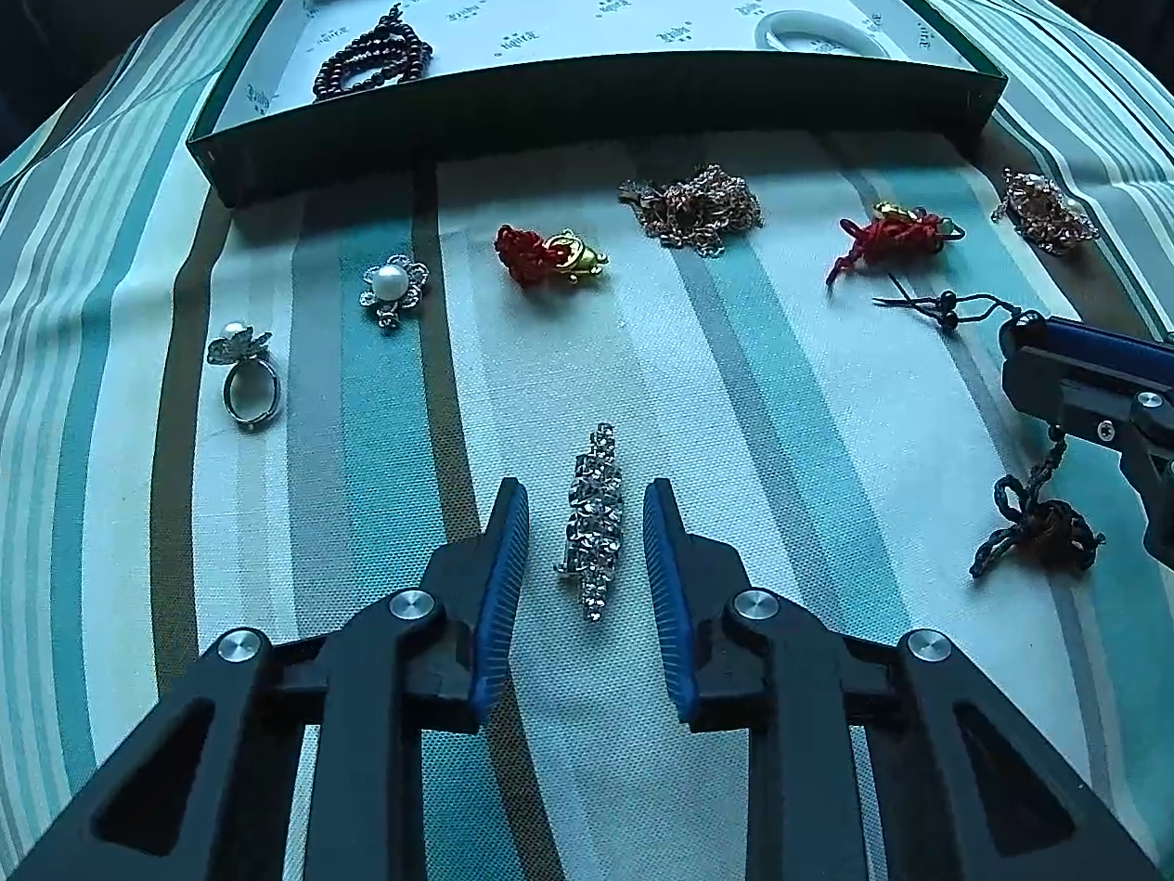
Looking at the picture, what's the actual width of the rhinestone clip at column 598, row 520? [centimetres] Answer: 1.2
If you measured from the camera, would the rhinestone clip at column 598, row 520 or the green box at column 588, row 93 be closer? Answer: rhinestone clip
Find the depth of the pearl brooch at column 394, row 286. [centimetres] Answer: 15.3
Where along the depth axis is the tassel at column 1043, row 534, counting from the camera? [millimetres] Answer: 115
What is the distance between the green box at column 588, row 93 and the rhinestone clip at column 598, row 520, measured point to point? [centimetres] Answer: 13.1
